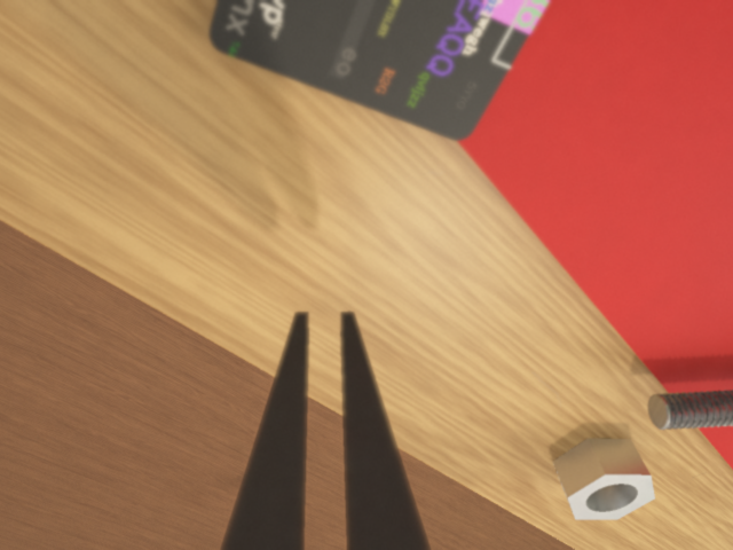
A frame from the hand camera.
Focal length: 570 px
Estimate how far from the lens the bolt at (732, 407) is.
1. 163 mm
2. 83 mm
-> 1
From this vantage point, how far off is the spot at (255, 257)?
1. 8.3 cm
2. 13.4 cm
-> 2
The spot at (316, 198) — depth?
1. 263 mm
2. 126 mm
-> 2
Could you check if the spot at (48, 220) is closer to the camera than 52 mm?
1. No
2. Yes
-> 1
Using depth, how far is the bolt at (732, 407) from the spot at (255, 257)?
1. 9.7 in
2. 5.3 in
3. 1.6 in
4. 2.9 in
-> 2
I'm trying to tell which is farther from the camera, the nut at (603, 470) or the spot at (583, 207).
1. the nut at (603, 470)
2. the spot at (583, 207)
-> 1
